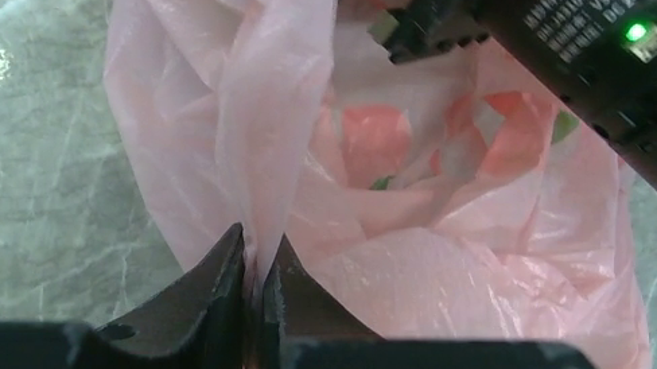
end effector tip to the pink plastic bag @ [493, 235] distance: 15.0 centimetres
